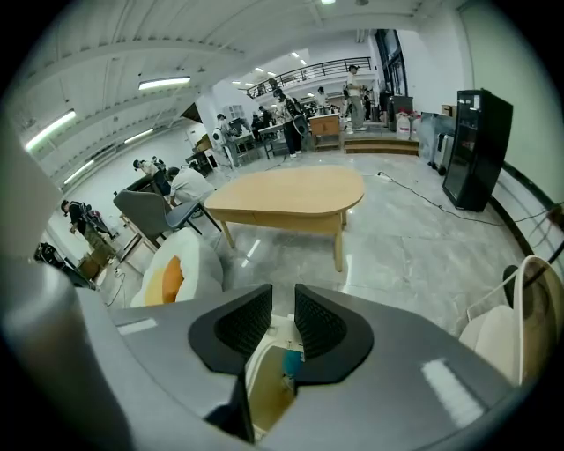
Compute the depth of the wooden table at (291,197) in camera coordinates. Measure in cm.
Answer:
~57.9 cm
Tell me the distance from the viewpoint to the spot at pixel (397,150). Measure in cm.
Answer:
~176.0 cm
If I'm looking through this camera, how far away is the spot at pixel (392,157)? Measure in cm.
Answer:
~172.9 cm
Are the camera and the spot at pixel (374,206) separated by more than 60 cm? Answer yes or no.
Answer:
Yes
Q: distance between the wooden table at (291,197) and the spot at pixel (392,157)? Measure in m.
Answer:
~2.362 m
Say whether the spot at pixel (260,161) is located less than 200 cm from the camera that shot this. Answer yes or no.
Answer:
No
